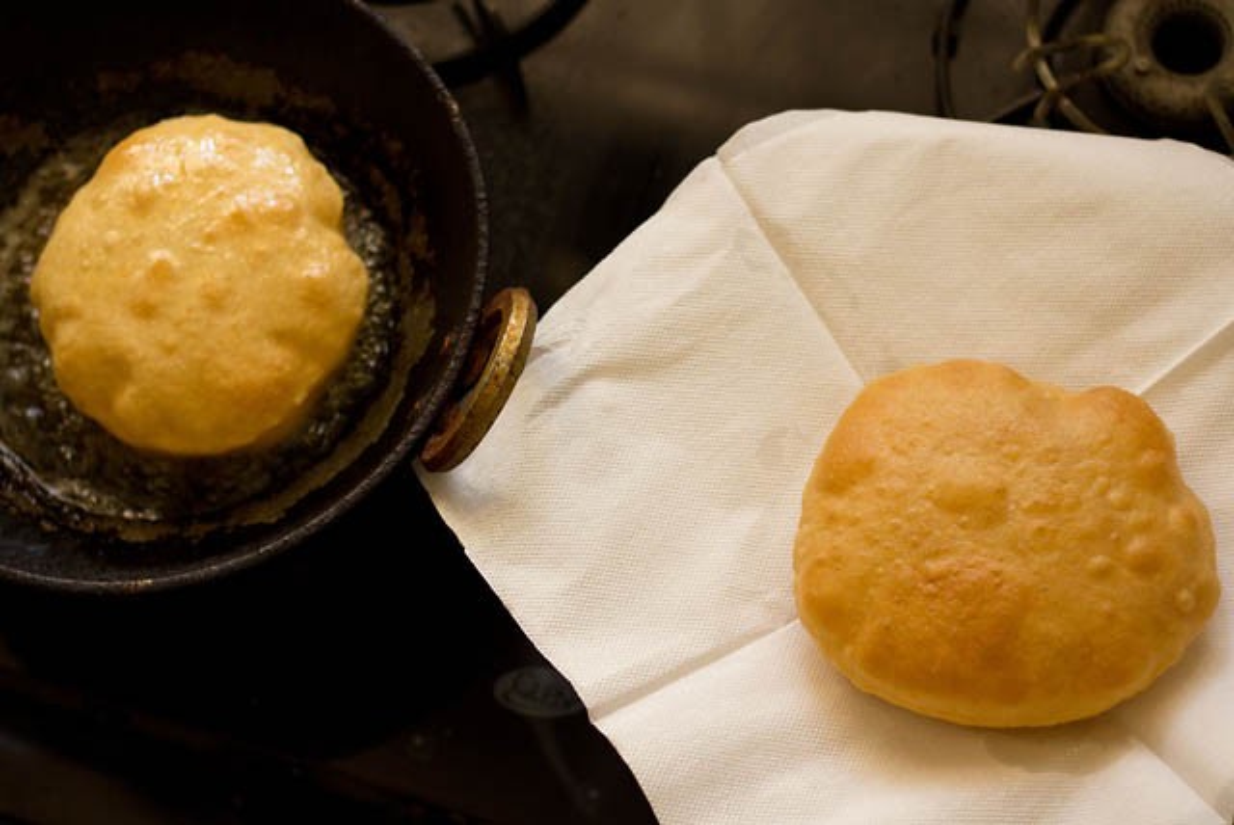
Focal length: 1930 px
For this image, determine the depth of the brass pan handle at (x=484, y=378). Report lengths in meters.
0.562 m
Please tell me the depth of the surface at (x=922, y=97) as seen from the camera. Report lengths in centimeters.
67.9 cm
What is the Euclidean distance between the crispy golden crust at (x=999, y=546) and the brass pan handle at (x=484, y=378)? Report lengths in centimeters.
15.6 cm
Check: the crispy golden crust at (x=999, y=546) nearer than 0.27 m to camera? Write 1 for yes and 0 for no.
0
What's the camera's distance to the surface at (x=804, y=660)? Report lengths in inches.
22.7 in
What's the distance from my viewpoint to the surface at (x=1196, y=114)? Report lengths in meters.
0.634 m
